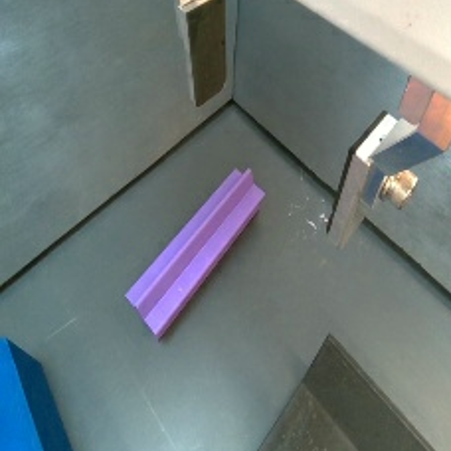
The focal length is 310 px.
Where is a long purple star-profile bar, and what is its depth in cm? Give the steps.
Location: (165, 289)
Opposite edges: (180, 234), (216, 264)
Apparent span = sqrt((216 - 180)^2 + (264 - 234)^2) = 47 px
Real span: about 4.3 cm
Distance from the camera = focal length * real span / apparent span = 310 * 4.3 / 47 = 28.4 cm
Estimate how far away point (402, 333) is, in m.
0.287
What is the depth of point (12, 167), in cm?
30.1
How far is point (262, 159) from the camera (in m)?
0.388
